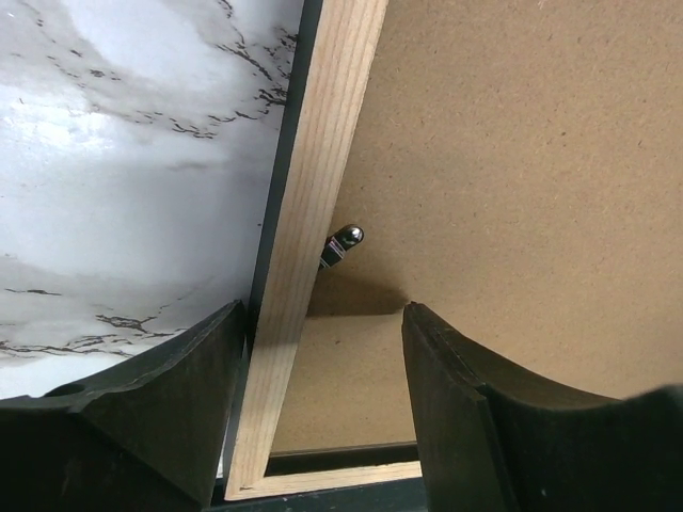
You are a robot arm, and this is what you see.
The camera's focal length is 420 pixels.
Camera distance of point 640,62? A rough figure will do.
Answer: 13 centimetres.
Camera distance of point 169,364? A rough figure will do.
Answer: 9 centimetres.
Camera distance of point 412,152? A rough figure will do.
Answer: 13 centimetres.
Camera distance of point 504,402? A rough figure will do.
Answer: 6 centimetres.
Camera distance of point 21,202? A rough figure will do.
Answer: 11 centimetres.
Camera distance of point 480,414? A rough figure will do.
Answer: 7 centimetres.
